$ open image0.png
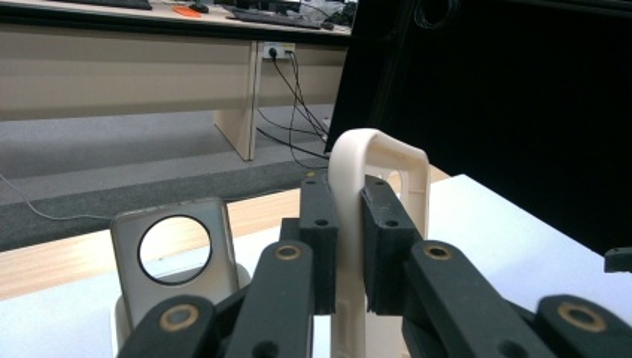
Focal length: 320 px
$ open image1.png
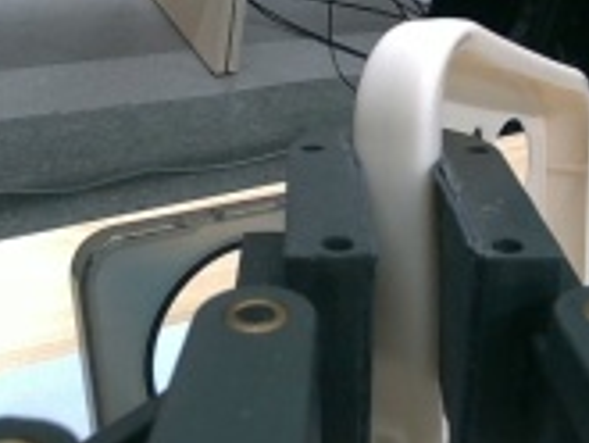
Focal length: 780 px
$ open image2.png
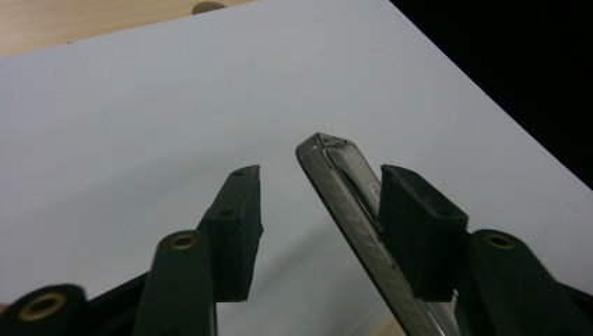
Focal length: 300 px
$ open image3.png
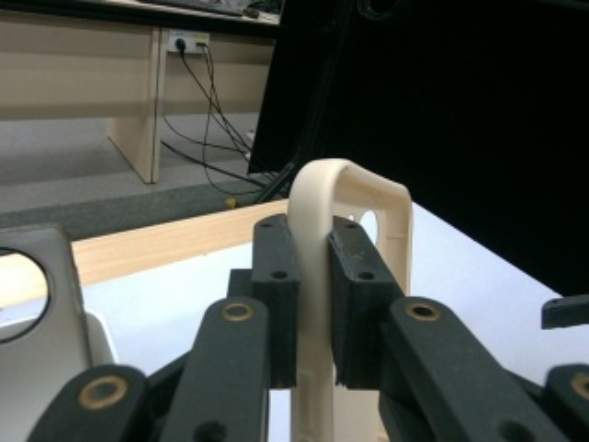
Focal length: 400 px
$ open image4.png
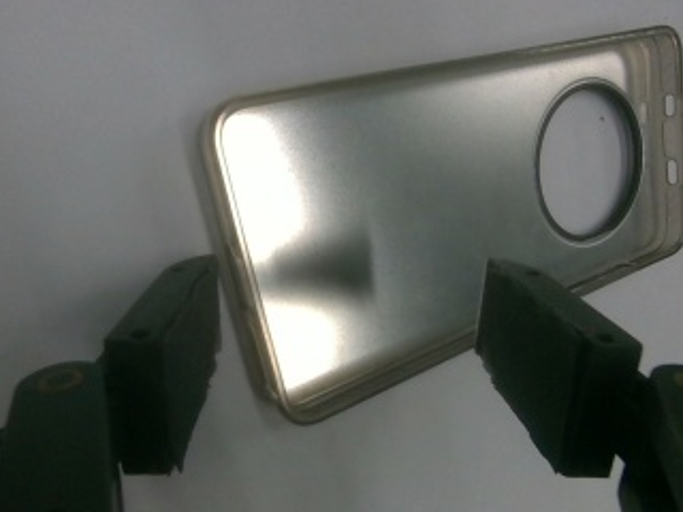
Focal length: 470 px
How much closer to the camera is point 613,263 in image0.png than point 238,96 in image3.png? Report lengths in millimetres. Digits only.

1478

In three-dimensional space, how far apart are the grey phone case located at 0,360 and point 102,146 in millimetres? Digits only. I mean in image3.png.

2046

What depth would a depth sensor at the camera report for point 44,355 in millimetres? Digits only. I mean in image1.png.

344

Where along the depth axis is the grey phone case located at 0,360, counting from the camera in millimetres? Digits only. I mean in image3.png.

205

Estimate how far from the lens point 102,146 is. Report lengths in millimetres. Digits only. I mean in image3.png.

2012

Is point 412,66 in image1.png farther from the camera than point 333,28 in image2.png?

No.

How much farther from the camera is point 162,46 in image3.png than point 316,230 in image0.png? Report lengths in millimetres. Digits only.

1388

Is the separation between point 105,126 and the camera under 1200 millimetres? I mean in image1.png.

No.

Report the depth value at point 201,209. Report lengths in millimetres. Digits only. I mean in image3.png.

1738

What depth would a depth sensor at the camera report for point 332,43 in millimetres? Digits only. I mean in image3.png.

1385

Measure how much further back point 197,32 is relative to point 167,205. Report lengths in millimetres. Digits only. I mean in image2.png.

84

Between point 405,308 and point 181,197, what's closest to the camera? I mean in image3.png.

point 405,308

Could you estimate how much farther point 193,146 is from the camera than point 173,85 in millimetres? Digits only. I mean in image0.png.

474

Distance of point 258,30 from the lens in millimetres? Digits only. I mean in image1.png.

2032

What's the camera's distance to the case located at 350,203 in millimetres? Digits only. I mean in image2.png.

100

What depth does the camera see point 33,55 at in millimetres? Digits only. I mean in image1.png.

1799

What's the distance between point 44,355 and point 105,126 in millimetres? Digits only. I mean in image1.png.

1323

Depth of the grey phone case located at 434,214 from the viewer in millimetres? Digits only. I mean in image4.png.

136

